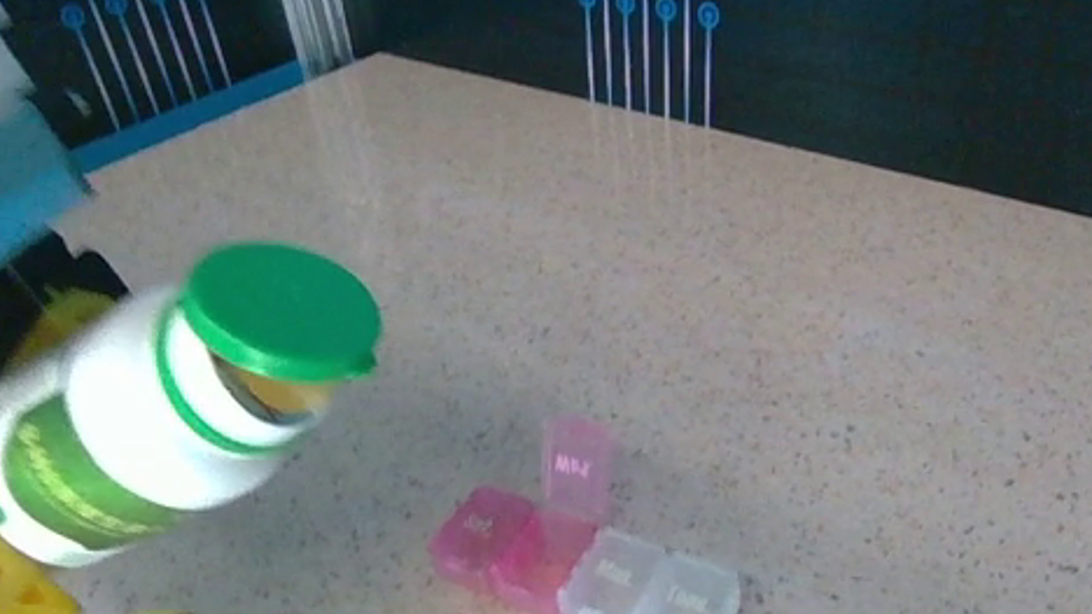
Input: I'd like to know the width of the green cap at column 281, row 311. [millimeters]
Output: I'd estimate 39 millimetres.
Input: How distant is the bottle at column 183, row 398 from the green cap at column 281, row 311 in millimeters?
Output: It comes to 25 millimetres.
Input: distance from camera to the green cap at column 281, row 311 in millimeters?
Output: Maybe 185 millimetres.
